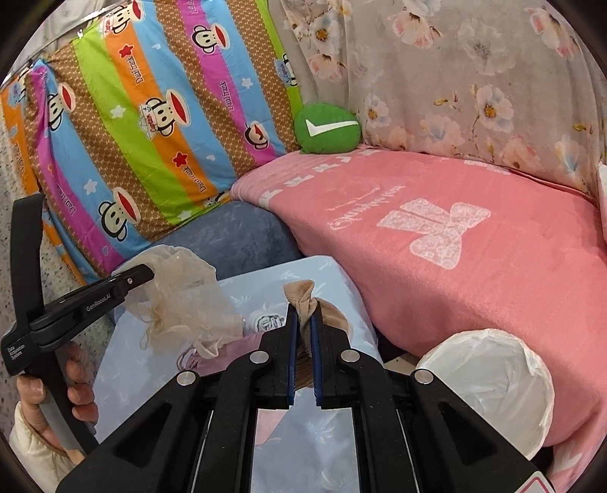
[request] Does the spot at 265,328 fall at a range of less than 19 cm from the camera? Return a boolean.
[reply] false
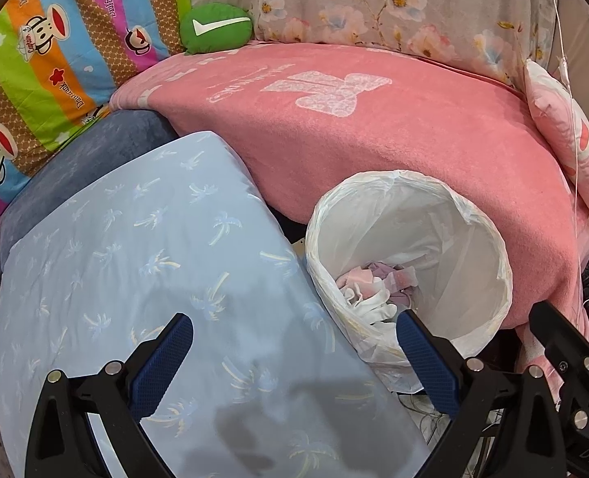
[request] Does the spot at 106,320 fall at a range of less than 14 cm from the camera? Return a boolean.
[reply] false
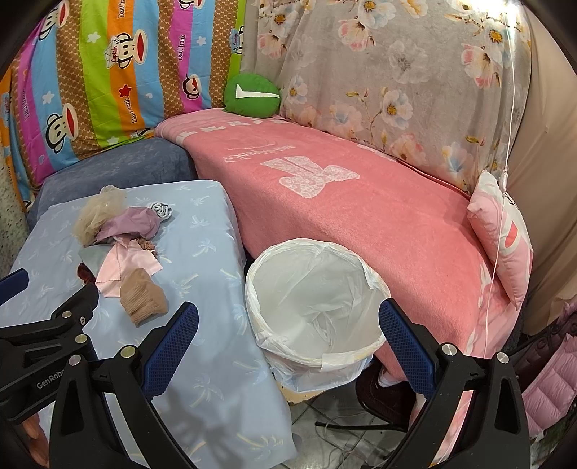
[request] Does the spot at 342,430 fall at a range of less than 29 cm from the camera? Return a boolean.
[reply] false
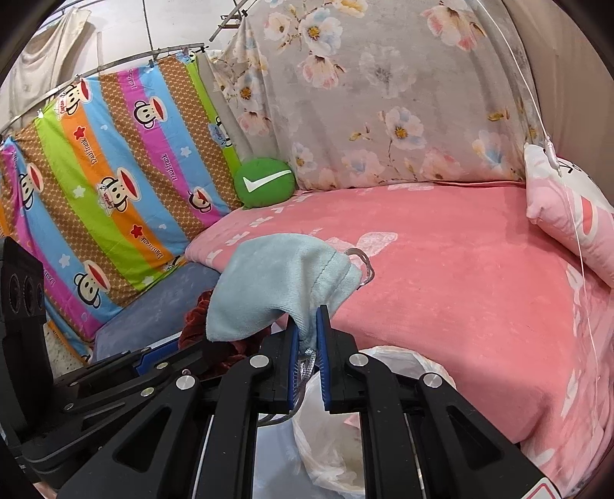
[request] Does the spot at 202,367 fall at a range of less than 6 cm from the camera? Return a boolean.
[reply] false
